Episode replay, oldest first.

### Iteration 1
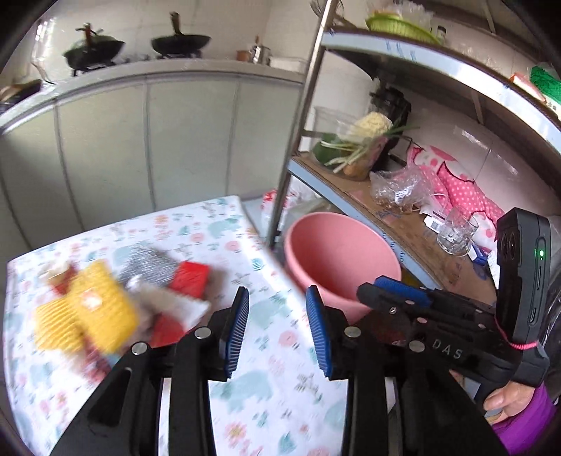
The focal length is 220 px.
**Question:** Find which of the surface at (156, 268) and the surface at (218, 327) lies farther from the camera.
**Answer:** surface at (156, 268)

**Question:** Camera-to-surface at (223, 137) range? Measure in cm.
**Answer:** 90.5

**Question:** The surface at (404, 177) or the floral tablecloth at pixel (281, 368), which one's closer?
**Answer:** floral tablecloth at pixel (281, 368)


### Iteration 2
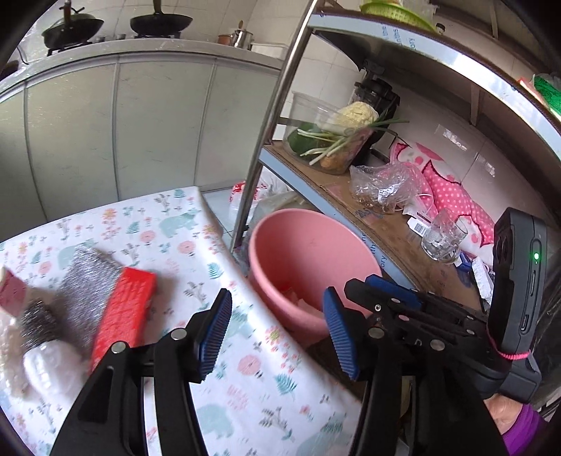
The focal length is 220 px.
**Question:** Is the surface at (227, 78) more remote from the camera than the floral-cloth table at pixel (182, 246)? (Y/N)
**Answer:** Y

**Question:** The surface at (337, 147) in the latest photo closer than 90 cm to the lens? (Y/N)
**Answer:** Y

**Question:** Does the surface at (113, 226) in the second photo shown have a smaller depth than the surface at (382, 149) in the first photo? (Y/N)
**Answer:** Y


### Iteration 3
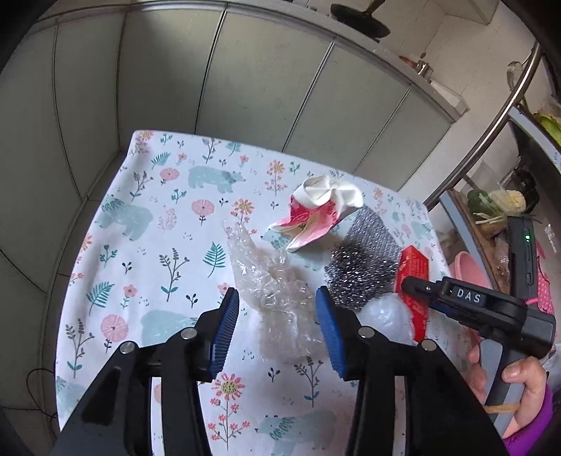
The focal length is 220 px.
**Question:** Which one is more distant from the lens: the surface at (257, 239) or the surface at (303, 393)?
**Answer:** surface at (257, 239)

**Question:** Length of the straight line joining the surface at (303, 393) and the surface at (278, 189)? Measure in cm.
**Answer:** 21.3

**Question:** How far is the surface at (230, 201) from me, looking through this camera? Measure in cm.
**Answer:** 21.7

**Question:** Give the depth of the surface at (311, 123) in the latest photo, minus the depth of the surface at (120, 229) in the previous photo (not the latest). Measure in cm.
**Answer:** 56.7

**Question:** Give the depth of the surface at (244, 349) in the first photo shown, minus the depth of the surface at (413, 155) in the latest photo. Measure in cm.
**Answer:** -71.8

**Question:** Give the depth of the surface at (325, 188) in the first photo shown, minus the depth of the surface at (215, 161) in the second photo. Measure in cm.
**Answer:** -48.9

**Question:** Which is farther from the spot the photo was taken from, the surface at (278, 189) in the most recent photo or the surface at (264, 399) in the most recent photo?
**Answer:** surface at (278, 189) in the most recent photo

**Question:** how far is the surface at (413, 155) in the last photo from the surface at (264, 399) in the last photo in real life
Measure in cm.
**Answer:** 124.3

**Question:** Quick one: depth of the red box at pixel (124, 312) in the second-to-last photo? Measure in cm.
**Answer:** 16.1

